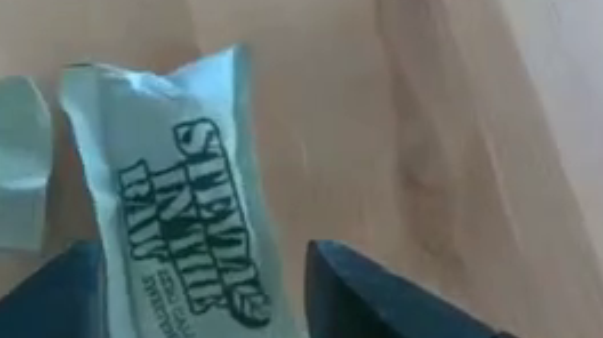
Report the point-to-point distance between the surface at (x=103, y=67) and the surface at (x=131, y=277).
[A] 3.1 cm
[B] 1.6 cm
[C] 0.4 cm
[D] 0.8 cm
-> A
How far apart, point to point, are the surface at (x=446, y=236) and the surface at (x=581, y=218) (centimeters)?
-> 2.5 cm.
What distance separates the surface at (x=576, y=298) from the surface at (x=53, y=172)?
[A] 14.8 cm
[B] 9.0 cm
-> B
Is it the case that the surface at (x=53, y=172) is closer to the camera than the surface at (x=576, y=298)?
[A] Yes
[B] No
-> A
Checking: how far is the surface at (x=103, y=67) from my camera right now?
[A] 10.7 cm
[B] 15.1 cm
[C] 21.5 cm
[D] 30.5 cm
-> A
From where this photo was taken, how far away is the surface at (x=131, y=277)?
[A] 15.8 cm
[B] 34.2 cm
[C] 10.8 cm
[D] 23.3 cm
-> C
From this vantage point, how far off is the surface at (x=446, y=236)?
[A] 6.0 cm
[B] 13.1 cm
[C] 2.7 cm
-> B
